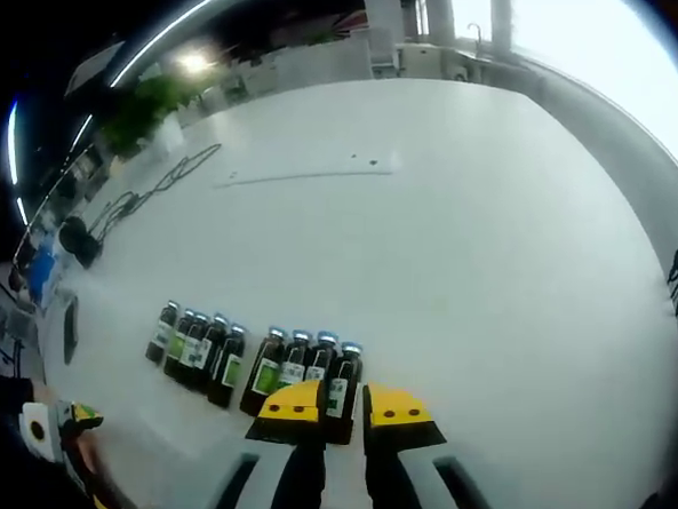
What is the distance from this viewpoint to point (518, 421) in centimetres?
9.8

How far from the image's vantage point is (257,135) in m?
0.463

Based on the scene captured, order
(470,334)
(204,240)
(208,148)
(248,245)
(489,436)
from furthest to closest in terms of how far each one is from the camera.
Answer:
(208,148) → (204,240) → (248,245) → (470,334) → (489,436)

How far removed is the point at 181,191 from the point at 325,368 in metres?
0.443

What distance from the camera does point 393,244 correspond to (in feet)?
0.691

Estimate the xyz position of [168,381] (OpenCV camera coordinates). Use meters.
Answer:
(-0.166, 0.117, 0.165)

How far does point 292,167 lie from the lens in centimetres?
33.2

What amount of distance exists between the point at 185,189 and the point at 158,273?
208 mm

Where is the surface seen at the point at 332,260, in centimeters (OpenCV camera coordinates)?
(-0.6, 0.5, 21.3)

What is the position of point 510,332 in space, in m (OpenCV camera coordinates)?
(0.126, 0.056, 0.139)

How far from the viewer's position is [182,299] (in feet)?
0.730

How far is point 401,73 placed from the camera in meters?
1.991

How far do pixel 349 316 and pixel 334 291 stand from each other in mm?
26

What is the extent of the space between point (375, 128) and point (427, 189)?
18.9 centimetres

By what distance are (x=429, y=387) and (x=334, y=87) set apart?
2.632 feet

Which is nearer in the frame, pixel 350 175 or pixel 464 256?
pixel 464 256

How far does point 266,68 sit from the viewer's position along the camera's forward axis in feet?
9.034

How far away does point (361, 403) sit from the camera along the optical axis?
13.7 centimetres

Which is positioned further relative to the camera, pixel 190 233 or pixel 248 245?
pixel 190 233

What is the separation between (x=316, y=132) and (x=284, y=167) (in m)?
0.120

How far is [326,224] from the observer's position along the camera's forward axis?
24.2 cm

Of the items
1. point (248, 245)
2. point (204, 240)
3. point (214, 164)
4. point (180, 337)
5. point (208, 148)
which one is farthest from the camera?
point (208, 148)
